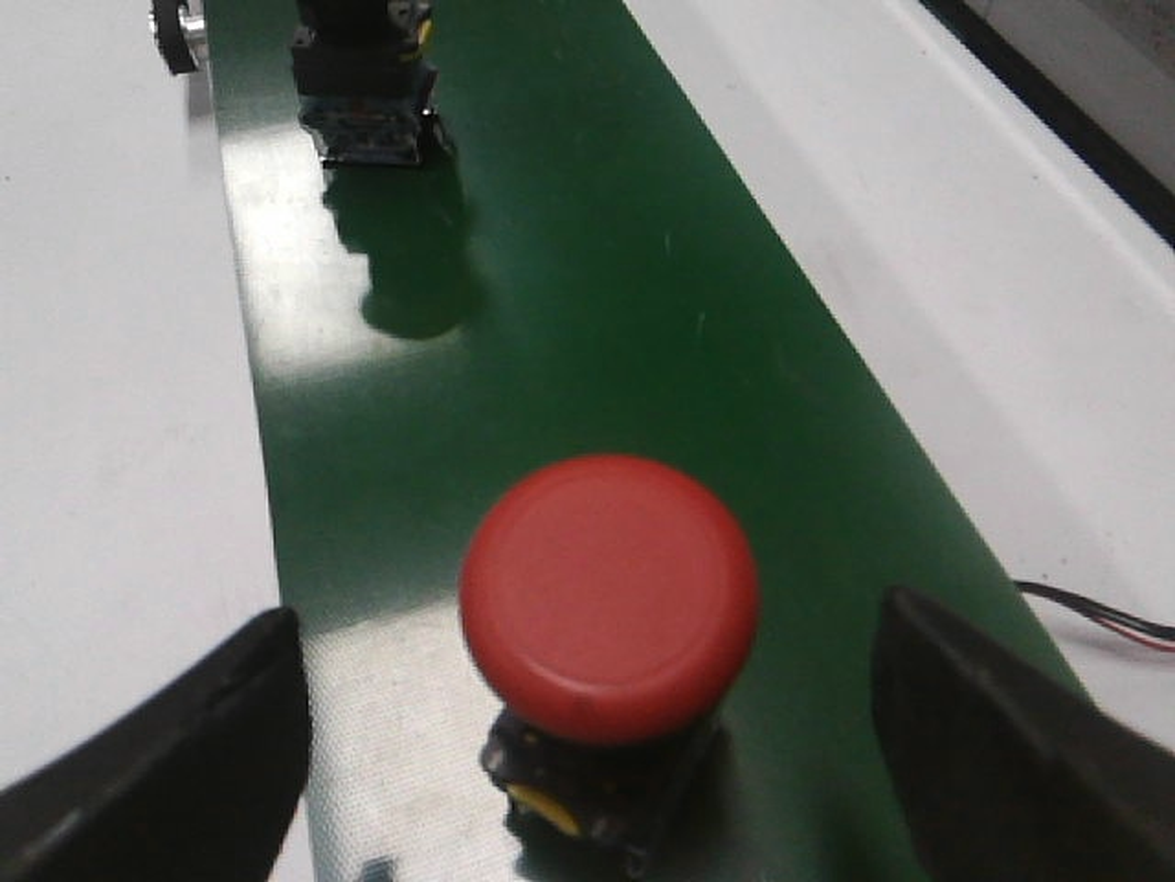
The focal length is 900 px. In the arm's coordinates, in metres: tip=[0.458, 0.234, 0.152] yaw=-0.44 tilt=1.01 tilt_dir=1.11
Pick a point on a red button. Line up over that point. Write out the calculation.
Red button: pixel (612, 598)
Going straight down, the gripper lands at: (605, 668)
Offset right in the image ≈ 0.001 m
Offset up in the image ≈ 0.007 m
Image right, in the arm's axes = (cos(yaw), sin(yaw)) = (cos(-0.44), sin(-0.44)) = (0.905, -0.426)
Image up, in the arm's axes = (-sin(yaw), cos(yaw)) = (0.426, 0.905)
Move = offset right * image right + offset up * image up = 0.001 * (0.905, -0.426) + 0.007 * (0.426, 0.905) = (0.004, 0.006) m
Goal = tip + move = (0.458, 0.234) + (0.004, 0.006) = (0.462, 0.240) m
Length of the move = sqrt(0.004^2 + 0.006^2) = 0.007 m
Lined up before moving (within 0.02 m)? 0.007 < 0.02, so yes
